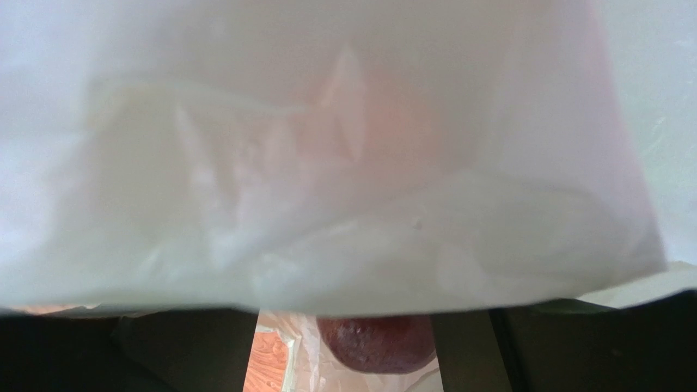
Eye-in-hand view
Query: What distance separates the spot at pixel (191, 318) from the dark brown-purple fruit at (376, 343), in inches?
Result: approx 3.3 in
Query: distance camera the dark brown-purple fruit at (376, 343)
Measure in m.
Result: The camera is 0.141 m from the dark brown-purple fruit at (376, 343).
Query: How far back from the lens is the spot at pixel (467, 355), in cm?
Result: Looks like 9.1 cm.
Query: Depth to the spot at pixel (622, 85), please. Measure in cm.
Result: That's 18.4 cm.
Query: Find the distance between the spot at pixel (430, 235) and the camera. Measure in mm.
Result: Depth: 196 mm.
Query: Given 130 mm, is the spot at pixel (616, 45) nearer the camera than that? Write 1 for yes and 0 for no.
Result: 0
